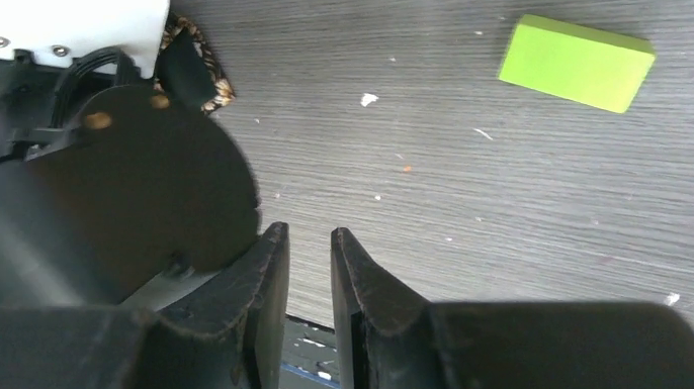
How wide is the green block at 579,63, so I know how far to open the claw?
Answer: About 0.029 metres.
